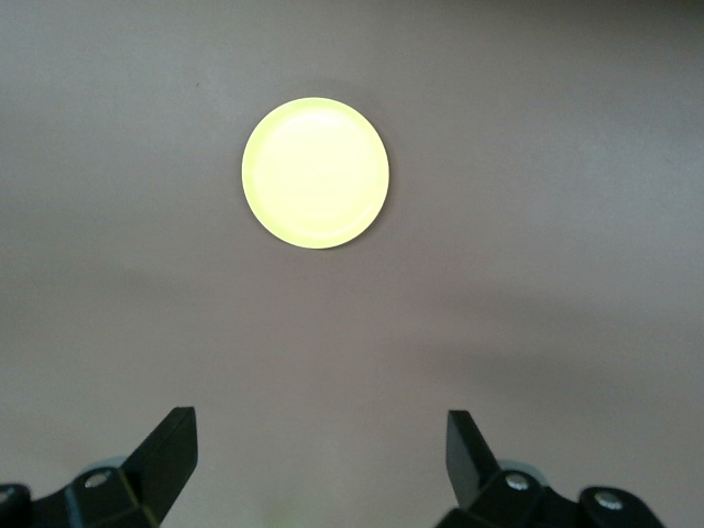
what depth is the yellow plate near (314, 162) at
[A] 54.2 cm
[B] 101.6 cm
A
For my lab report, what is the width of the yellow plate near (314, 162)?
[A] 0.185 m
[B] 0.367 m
A
